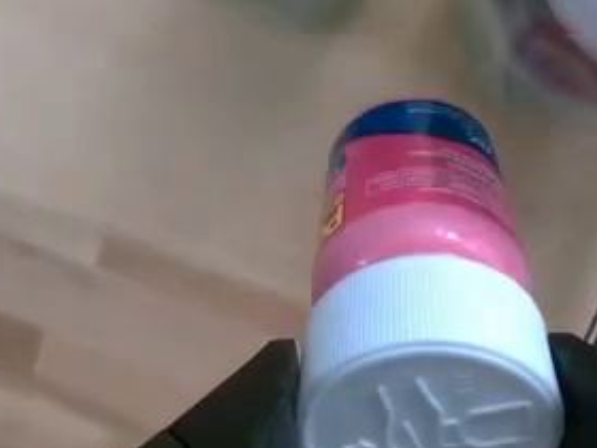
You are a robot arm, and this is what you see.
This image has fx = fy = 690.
<question>How much distance lies between point (574, 261) and point (261, 316), point to point?
(1) 199 mm (2) 87 mm (3) 58 mm (4) 132 mm</question>
<answer>1</answer>
<question>quick check: point (90, 69) or point (175, 284) closer to cam?
(1) point (175, 284) (2) point (90, 69)</question>
<answer>2</answer>
<question>Point (261, 316) or point (574, 261), farther from camera?
(1) point (574, 261) (2) point (261, 316)</question>
<answer>2</answer>
<question>Which of point (30, 291) and point (314, 161) is at the greater distance from the camera?
(1) point (30, 291) (2) point (314, 161)</question>
<answer>1</answer>
<question>Determine whether point (77, 440) is positioned at a distance of less than 700 mm from the camera.
(1) No (2) Yes</question>
<answer>2</answer>
<question>Distance from point (90, 69) to point (30, 291)?
(1) 207 mm (2) 106 mm (3) 794 mm (4) 406 mm</question>
<answer>1</answer>
